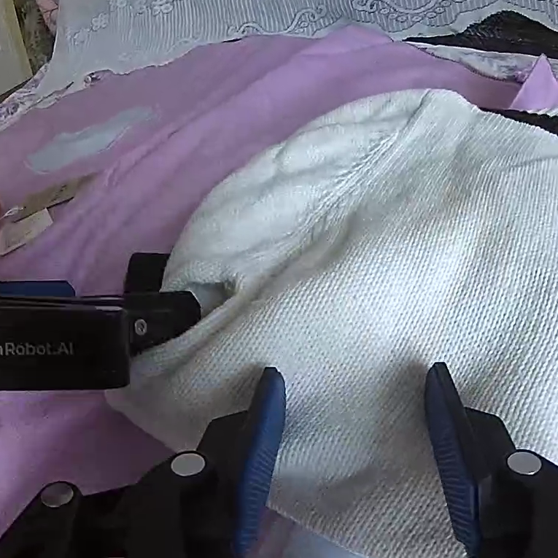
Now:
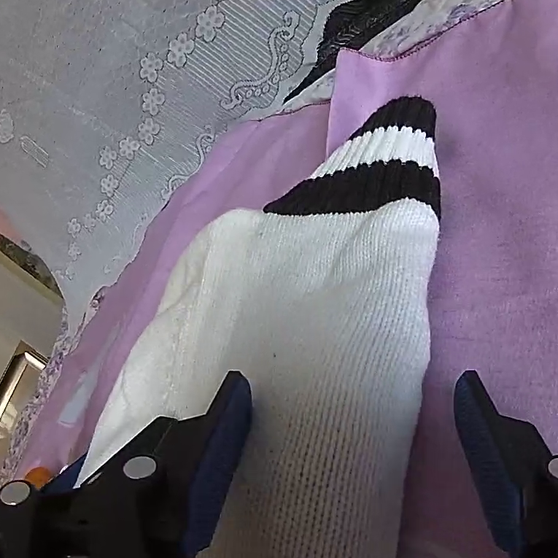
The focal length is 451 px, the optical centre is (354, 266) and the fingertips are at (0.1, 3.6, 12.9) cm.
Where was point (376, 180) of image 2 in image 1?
out of view
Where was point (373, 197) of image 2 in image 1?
out of view
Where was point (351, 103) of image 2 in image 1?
[535, 93]
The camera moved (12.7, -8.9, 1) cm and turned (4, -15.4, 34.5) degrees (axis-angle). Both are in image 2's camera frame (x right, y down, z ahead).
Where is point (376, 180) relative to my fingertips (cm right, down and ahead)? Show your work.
Same point in image 1: out of view, so can't triangulate
Estimated depth ~ 18.5 cm
Right of the camera = (x - centre x) * depth / focal length = (376 - 354) * 18.5 / 451 = 0.9 cm
Down from the camera = (y - centre y) * depth / focal length = (180 - 266) * 18.5 / 451 = -3.5 cm
Offset = (right, down, depth) - fingertips = (0.9, -3.5, 18.5) - (0.1, 3.6, 12.9) = (0.8, -7.1, 5.6) cm
Between the fingers? no
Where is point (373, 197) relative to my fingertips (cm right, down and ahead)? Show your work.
Same point in image 1: out of view, so can't triangulate
Estimated depth ~ 17.9 cm
Right of the camera = (x - centre x) * depth / focal length = (373 - 354) * 17.9 / 451 = 0.8 cm
Down from the camera = (y - centre y) * depth / focal length = (197 - 266) * 17.9 / 451 = -2.7 cm
Offset = (right, down, depth) - fingertips = (0.8, -2.7, 17.9) - (0.1, 3.6, 12.9) = (0.7, -6.3, 5.0) cm
Between the fingers? no
